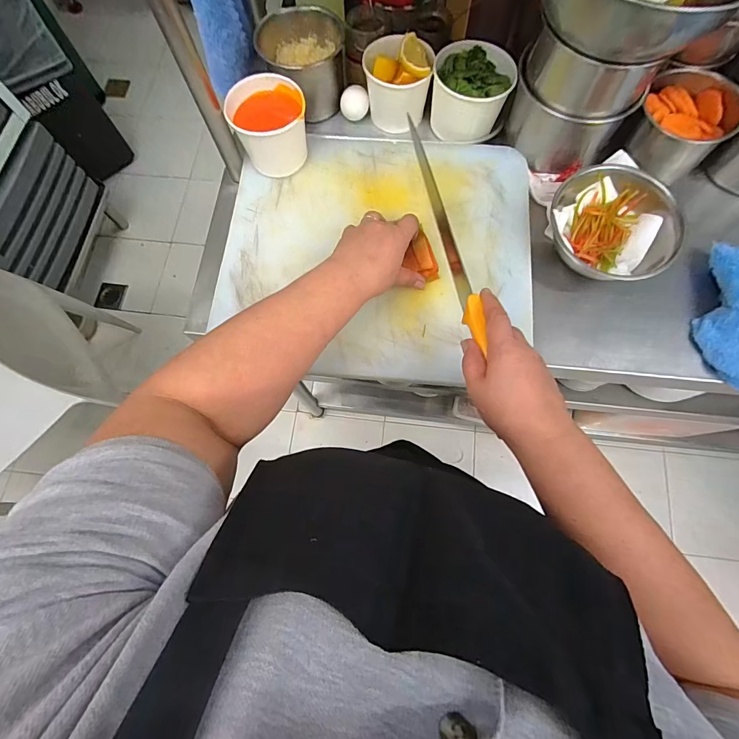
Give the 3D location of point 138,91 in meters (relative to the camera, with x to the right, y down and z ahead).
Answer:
(-1.144, -1.377, 1.948)

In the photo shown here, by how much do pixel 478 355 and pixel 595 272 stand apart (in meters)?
0.23

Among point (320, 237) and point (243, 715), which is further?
point (320, 237)

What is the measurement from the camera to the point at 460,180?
0.53 meters

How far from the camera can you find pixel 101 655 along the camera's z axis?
124 millimetres

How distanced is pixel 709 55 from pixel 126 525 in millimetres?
761

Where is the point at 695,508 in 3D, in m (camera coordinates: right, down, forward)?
(1.083, 0.460, 1.307)

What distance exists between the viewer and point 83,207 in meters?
1.37

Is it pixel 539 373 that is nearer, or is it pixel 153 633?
pixel 153 633

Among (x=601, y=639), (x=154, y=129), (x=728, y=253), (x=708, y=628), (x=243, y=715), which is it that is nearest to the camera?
(x=243, y=715)

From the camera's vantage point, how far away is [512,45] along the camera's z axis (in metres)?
0.58

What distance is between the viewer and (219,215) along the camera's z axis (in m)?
0.55

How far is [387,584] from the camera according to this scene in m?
0.17

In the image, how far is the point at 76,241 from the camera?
1362mm

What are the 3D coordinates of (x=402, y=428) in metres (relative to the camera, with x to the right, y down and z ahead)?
(0.110, 0.199, 1.324)

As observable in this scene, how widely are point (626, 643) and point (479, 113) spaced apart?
0.59 meters

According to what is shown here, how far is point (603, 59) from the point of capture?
0.41 metres

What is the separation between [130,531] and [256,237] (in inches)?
16.79

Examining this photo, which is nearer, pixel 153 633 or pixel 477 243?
pixel 153 633

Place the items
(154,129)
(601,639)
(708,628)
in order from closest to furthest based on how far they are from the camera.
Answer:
(601,639) → (708,628) → (154,129)

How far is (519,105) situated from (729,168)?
0.30 metres

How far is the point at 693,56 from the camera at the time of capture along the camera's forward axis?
49.0cm

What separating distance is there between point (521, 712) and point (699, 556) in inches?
62.06
